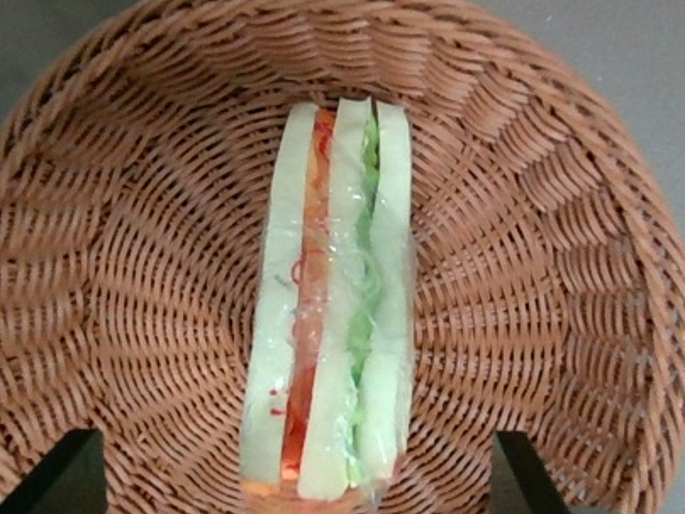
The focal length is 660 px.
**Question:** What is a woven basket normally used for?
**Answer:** Holding or carrying things

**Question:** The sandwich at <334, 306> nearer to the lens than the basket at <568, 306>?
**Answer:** yes

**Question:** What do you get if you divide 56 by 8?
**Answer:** Dividing 56 by 8 gives 7.

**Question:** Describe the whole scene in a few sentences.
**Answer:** A layered sandwich in clear plastic wrap lies in a round, brown woven basket. The basket rests on a plain grey surface, and two dark gripper fingers show at the bottom of the view.

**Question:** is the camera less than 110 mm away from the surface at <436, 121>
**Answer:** no

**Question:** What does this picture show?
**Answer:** It shows a plastic-wrapped sandwich with orange-red and green fillings inside a brown woven basket.

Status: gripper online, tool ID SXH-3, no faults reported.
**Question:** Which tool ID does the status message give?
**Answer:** The tool ID is SXH-3.

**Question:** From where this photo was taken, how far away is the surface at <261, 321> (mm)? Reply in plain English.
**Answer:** Around 206 mm.

